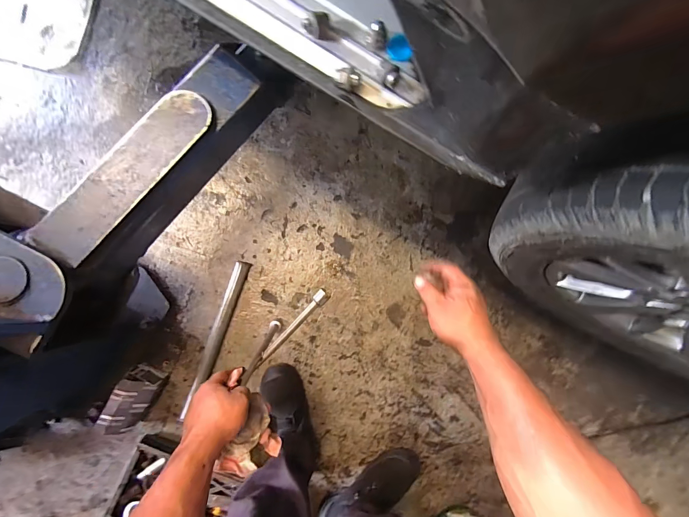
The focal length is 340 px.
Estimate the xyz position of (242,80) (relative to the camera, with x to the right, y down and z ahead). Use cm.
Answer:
(-15.9, -27.7, 52.3)

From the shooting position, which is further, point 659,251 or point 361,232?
point 361,232

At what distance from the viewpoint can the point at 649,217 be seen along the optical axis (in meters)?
0.388

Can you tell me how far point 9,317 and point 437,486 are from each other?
3.324ft

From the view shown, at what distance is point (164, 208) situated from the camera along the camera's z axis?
53.8cm

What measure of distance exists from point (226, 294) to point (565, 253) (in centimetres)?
73.3

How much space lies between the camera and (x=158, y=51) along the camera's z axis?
870mm

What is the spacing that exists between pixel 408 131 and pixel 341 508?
0.835m

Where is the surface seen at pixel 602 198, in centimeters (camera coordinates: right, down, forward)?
(33.0, -7.7, 43.0)

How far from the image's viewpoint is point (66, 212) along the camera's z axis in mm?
459

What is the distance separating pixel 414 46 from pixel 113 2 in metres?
0.931

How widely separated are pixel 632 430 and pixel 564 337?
36.5cm

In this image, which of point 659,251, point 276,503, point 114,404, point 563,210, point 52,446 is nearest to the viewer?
point 659,251

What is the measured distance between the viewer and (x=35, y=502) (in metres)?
0.799

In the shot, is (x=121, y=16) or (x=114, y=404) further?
(x=121, y=16)

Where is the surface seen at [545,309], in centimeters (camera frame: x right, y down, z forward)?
(55.7, 14.1, 93.1)

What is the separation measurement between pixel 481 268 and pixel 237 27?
32.85 inches

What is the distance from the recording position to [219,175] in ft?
2.926

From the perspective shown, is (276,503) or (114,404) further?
(114,404)

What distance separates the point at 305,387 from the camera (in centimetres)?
89.7

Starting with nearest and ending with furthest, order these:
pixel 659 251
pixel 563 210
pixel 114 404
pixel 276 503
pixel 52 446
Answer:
pixel 659 251 < pixel 563 210 < pixel 276 503 < pixel 114 404 < pixel 52 446

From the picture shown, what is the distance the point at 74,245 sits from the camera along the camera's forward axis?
450 millimetres

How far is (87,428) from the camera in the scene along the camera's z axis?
32.87 inches
